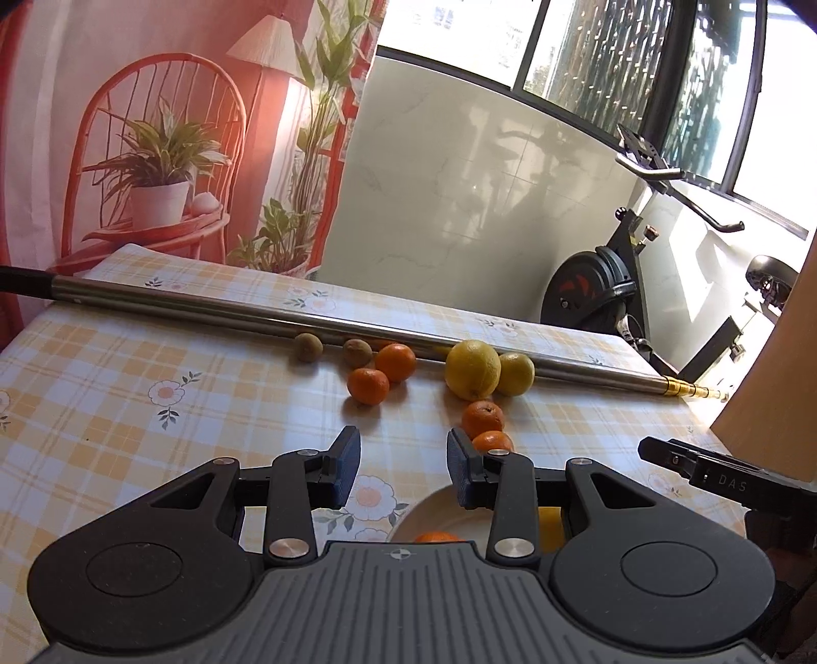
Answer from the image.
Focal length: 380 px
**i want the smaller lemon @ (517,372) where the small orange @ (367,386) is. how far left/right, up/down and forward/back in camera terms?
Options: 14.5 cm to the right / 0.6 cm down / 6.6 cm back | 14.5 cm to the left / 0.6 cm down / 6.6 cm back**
14.5 cm to the left / 0.6 cm down / 6.6 cm back

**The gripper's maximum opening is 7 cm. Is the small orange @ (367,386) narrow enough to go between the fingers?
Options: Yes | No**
Yes

